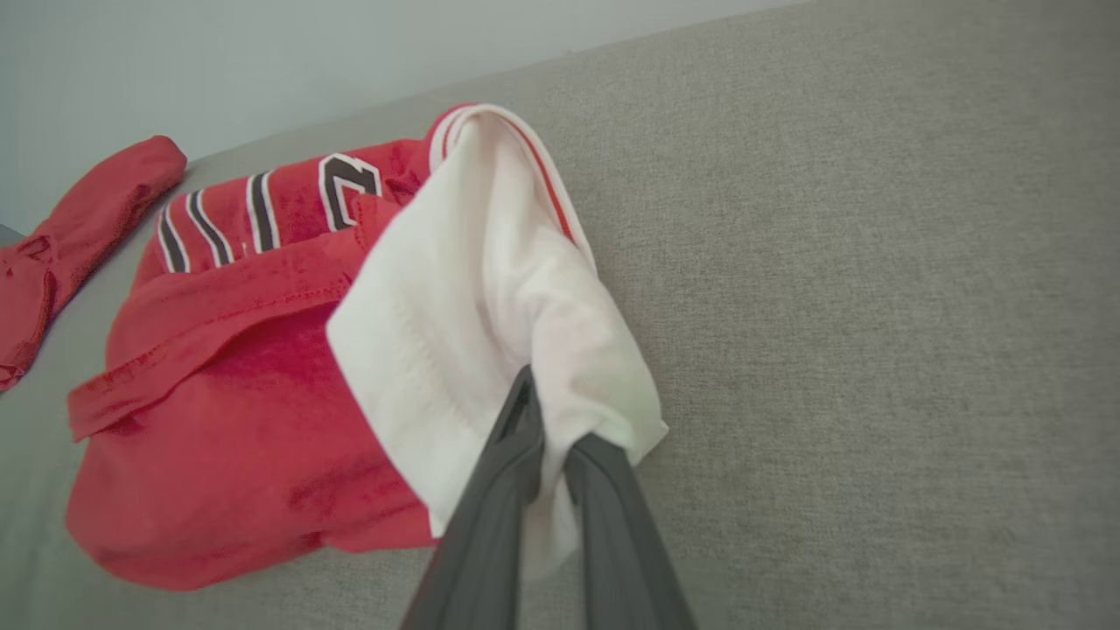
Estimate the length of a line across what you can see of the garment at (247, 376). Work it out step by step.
Real size ≈ 14.7 cm
Edges: (244, 177), (250, 570)
Size in the image = √((250 - 244)² + (570 - 177)²) = 393 px
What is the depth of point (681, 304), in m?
0.168
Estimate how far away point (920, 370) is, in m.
0.135
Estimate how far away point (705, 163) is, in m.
0.201
